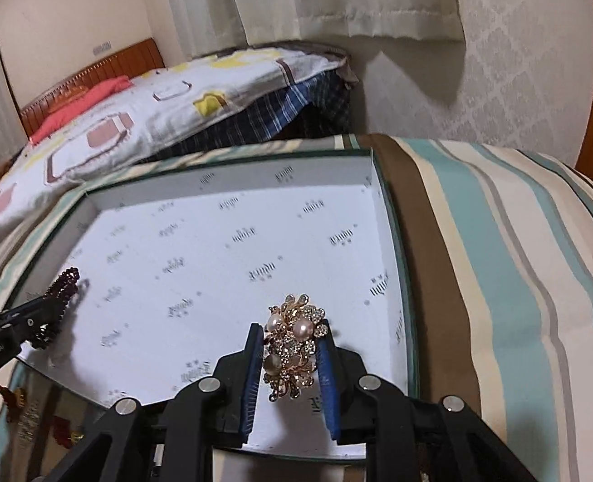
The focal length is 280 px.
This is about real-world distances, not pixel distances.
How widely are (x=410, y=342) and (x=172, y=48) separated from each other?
258.6cm

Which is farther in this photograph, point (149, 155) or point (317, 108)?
point (317, 108)

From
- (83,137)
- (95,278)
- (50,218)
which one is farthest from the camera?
(83,137)

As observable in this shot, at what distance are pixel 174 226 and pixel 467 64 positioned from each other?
2.365 feet

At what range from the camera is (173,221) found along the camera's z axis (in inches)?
9.38

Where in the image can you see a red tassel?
(10, 399)

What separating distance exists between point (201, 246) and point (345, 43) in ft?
2.762

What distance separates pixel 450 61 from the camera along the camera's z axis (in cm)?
51.1

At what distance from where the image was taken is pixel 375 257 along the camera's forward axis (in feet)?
0.579

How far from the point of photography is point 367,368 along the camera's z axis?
0.410 ft

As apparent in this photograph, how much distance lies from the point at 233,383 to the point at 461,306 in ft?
0.431

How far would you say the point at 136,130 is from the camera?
0.553 m

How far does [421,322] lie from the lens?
13.6 centimetres

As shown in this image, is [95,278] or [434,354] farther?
[95,278]

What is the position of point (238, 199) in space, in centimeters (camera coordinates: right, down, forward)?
(-5.2, -3.7, 24.4)

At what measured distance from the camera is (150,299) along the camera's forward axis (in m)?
0.176

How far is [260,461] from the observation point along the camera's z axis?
0.320 feet

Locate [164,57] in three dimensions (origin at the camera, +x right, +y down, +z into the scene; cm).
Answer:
(-118.0, -171.9, 192.8)
